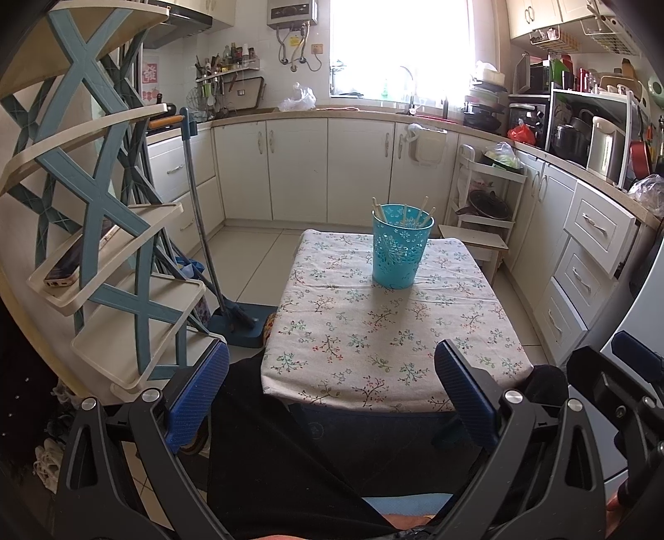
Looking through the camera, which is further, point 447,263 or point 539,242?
point 539,242

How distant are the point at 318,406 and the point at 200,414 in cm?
31.2

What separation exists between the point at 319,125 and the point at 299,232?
717 mm

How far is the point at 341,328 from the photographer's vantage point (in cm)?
47.2

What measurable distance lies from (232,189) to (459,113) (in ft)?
5.834

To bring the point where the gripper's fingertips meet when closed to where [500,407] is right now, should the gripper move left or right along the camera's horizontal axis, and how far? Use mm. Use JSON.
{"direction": "right", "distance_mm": 57}

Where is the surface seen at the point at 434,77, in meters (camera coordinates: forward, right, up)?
(1.394, 0.779, 1.444)

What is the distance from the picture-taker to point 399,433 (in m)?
0.653

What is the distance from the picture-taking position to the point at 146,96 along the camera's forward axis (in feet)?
3.708

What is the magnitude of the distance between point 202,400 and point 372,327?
420mm

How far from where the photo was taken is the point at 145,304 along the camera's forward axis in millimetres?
287

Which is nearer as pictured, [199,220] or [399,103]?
[199,220]

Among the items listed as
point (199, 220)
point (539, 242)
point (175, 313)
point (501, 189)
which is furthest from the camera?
point (501, 189)

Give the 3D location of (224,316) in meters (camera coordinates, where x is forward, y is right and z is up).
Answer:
(0.841, -0.374, -0.163)

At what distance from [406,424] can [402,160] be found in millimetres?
1296

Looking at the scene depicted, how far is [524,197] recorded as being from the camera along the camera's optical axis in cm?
105.3

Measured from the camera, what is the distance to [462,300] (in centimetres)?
53.2

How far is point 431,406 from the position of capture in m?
0.343

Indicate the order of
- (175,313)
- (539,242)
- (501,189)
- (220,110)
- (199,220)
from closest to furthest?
(175,313), (199,220), (539,242), (501,189), (220,110)

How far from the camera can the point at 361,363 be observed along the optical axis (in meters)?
0.404

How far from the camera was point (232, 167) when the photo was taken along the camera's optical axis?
1.488 metres

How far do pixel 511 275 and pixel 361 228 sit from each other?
992 millimetres

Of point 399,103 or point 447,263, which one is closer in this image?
point 447,263

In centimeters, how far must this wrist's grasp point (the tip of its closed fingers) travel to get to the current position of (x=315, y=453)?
27.2

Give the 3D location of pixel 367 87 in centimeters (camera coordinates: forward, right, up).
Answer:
(154.4, 27.7, 136.1)

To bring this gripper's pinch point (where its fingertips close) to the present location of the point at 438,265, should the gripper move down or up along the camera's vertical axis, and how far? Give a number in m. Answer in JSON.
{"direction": "up", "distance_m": 0.047}

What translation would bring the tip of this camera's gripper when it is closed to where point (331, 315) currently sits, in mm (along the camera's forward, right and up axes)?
(368, 3, -55)
